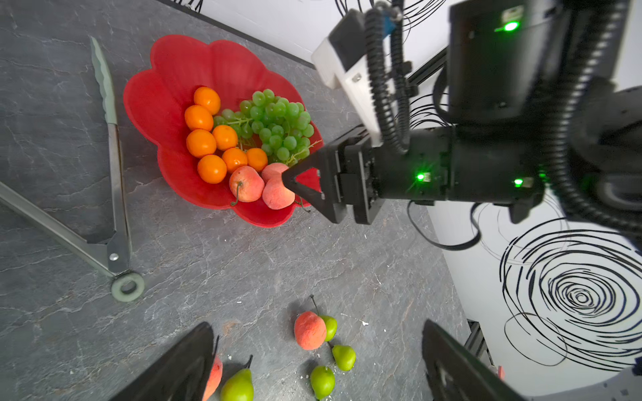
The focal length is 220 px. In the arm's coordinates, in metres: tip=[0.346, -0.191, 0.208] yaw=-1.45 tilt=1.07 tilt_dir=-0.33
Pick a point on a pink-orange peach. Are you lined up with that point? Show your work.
Pink-orange peach: at (308, 324)
Spot straight below the gripper: (196, 326)
Error right in the picture ≈ 0.122 m
Error up in the picture ≈ -0.001 m
Picture right, in the arm's axes = (cos(yaw), sin(yaw)) = (cos(-1.45), sin(-1.45)) = (0.121, -0.993)
Picture up, in the arm's axes = (-sin(yaw), cos(yaw)) = (0.993, 0.121)
Move = error right * picture right + error up * picture up = 0.122 * (0.121, -0.993) + (-0.001) * (0.993, 0.121) = (0.014, -0.121) m
Goal = tip + move = (0.346, -0.191) + (0.014, -0.121) = (0.360, -0.312) m
Length of the move = sqrt(0.014^2 + (-0.121)^2) = 0.122 m
Lined up (within 0.02 m)? 0.122 >= 0.02, so no
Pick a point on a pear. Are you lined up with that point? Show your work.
Pear: at (344, 354)
Spot straight below the gripper: (196, 326)
Error right in the picture ≈ 0.195 m
Error up in the picture ≈ -0.037 m
Picture right, in the arm's axes = (cos(yaw), sin(yaw)) = (cos(-1.45), sin(-1.45)) = (0.121, -0.993)
Picture up, in the arm's axes = (-sin(yaw), cos(yaw)) = (0.993, 0.121)
Move = error right * picture right + error up * picture up = 0.195 * (0.121, -0.993) + (-0.037) * (0.993, 0.121) = (-0.013, -0.198) m
Goal = tip + move = (0.346, -0.191) + (-0.013, -0.198) = (0.333, -0.389) m
Length of the move = sqrt((-0.013)^2 + (-0.198)^2) = 0.198 m
Lined up (within 0.02 m)? 0.198 >= 0.02, so no
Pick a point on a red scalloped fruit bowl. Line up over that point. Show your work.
Red scalloped fruit bowl: at (190, 64)
Spot straight below the gripper: (196, 326)
Error right in the picture ≈ -0.075 m
Error up in the picture ≈ 0.280 m
Picture right, in the arm's axes = (cos(yaw), sin(yaw)) = (cos(-1.45), sin(-1.45)) = (0.121, -0.993)
Picture up, in the arm's axes = (-sin(yaw), cos(yaw)) = (0.993, 0.121)
Move = error right * picture right + error up * picture up = -0.075 * (0.121, -0.993) + 0.280 * (0.993, 0.121) = (0.269, 0.108) m
Goal = tip + move = (0.346, -0.191) + (0.269, 0.108) = (0.615, -0.083) m
Length of the move = sqrt(0.269^2 + 0.108^2) = 0.290 m
Lined up to begin with (within 0.02 m)? 0.290 >= 0.02, so no
